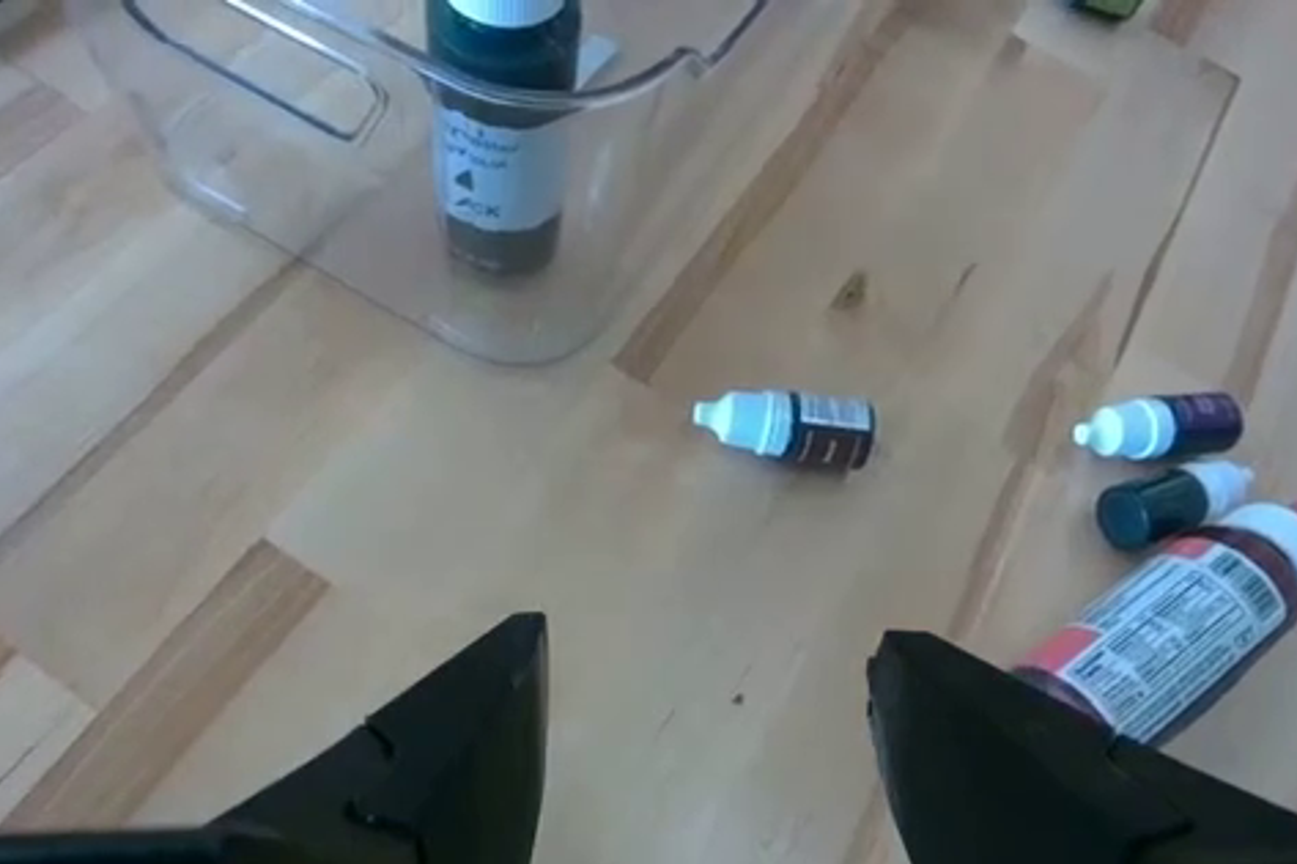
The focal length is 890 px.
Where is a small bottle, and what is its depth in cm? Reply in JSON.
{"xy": [1174, 423], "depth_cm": 25.6}
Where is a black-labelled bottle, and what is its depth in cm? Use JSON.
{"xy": [511, 138], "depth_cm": 21.6}
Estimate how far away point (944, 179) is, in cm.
30.6
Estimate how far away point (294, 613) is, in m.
0.218
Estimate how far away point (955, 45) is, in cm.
33.5
